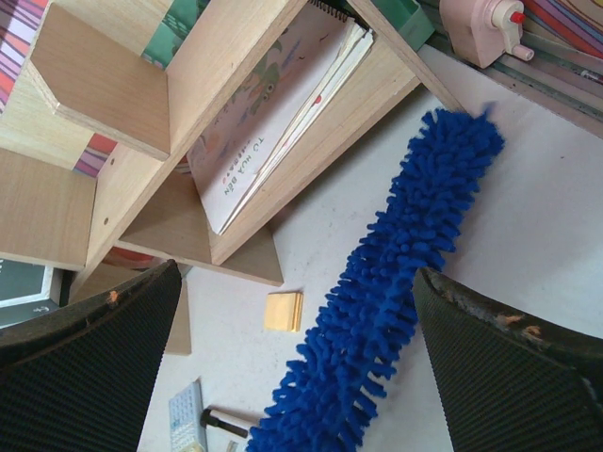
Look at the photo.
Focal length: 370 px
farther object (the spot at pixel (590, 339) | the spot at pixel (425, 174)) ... The spot at pixel (425, 174).
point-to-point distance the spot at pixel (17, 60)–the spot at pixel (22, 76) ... 34.3 cm.
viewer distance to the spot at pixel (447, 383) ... 11.8 cm.
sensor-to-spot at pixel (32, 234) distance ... 39.0 cm.
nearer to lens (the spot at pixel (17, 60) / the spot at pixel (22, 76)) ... The spot at pixel (22, 76).
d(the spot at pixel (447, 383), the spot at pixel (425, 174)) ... 25.7 cm.
